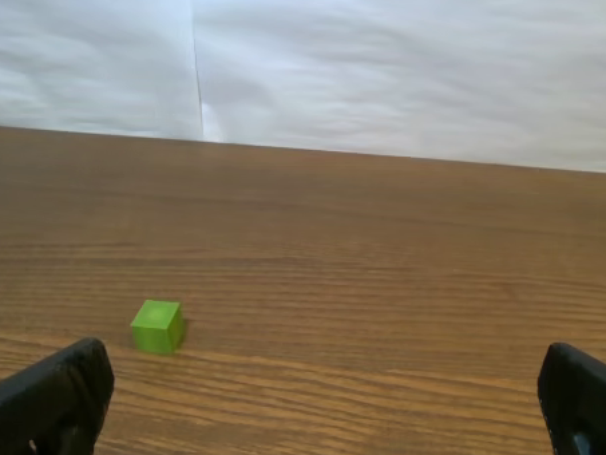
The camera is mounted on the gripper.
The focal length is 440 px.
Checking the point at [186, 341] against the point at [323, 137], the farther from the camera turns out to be the point at [323, 137].
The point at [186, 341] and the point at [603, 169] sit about 59.9 cm from each other.
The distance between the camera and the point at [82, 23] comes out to 59.2 cm.
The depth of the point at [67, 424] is 8.7 cm.
